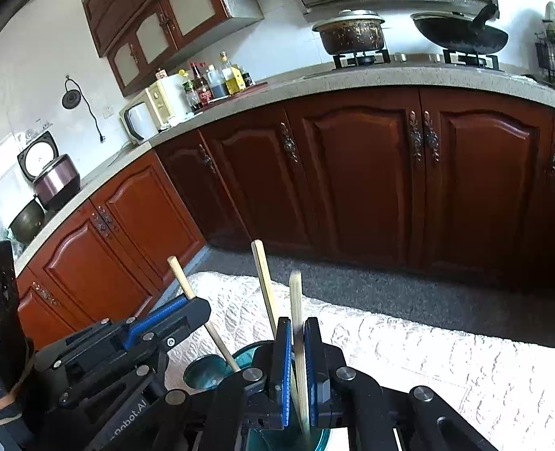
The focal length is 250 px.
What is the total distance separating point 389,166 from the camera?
670 millimetres

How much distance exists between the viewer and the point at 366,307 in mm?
883

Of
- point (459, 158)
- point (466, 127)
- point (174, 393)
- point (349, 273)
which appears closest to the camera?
point (174, 393)

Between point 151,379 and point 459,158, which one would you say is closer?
point 151,379

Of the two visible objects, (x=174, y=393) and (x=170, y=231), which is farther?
(x=170, y=231)

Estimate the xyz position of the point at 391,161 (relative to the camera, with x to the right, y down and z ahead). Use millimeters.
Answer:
(326, -198, 655)

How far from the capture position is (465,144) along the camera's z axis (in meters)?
0.494

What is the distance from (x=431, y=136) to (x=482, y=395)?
60.9cm

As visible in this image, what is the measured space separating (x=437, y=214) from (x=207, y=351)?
73.5 cm

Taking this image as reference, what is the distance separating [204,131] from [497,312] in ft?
4.372

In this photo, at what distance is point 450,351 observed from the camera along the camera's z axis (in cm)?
18.6

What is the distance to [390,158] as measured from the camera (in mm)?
653

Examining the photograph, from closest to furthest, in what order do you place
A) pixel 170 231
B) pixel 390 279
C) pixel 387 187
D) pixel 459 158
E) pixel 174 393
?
pixel 174 393
pixel 459 158
pixel 387 187
pixel 390 279
pixel 170 231

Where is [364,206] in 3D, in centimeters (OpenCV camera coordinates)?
(29.4, -7.0, 80.7)

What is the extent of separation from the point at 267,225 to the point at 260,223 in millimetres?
35

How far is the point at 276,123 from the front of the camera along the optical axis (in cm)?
76.1

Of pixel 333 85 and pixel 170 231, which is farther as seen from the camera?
pixel 170 231

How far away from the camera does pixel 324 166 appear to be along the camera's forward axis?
0.787 meters

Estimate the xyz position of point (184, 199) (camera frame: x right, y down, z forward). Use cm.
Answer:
(-50.5, -15.3, 128.8)

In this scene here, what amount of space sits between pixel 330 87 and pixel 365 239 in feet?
1.828

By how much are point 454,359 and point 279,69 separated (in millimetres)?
1382

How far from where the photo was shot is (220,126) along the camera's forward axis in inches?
34.26

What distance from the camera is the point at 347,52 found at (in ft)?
2.255
